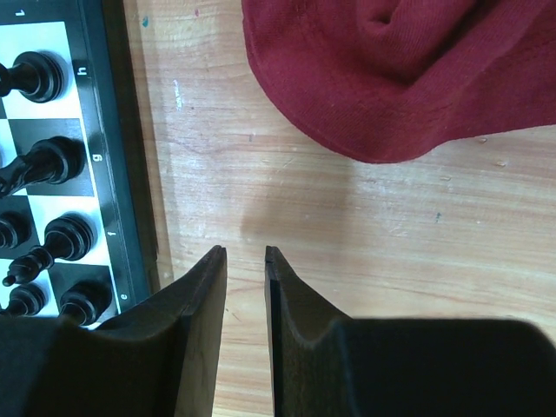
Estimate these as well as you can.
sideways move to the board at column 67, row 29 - left by 6.1 centimetres
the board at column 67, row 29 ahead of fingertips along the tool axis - 4.8 centimetres
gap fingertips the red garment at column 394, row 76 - 8.4 centimetres
